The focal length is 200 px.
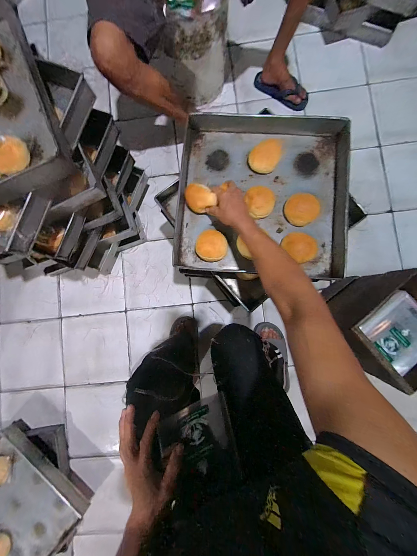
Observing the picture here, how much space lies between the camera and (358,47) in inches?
39.33

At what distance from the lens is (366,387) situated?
0.23 metres

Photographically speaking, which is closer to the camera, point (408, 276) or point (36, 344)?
point (408, 276)

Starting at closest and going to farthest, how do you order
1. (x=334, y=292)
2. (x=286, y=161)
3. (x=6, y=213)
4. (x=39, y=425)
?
(x=6, y=213), (x=286, y=161), (x=334, y=292), (x=39, y=425)

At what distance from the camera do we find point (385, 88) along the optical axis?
1.15 meters

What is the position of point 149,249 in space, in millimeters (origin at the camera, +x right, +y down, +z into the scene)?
(-266, -129, 912)

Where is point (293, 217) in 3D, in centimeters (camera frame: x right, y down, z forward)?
(24.5, -17.3, 58.5)

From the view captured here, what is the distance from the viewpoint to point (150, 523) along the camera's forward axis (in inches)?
12.61

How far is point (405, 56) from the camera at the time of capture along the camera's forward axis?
105.3 centimetres

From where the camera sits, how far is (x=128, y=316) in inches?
35.31

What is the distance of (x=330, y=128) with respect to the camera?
23.41 inches

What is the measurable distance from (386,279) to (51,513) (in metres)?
1.49

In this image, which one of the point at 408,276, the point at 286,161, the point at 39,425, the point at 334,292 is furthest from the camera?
the point at 39,425

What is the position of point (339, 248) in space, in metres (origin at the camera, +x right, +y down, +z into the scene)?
(0.355, -0.079, 0.552)

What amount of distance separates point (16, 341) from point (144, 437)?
0.94 m

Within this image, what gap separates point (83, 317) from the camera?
0.90m

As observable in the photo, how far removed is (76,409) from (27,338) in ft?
1.25

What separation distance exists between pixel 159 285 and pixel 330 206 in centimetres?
68.7

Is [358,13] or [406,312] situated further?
[358,13]

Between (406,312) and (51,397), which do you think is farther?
(51,397)

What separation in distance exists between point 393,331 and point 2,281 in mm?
1505

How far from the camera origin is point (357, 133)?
3.137ft

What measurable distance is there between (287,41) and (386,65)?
774mm
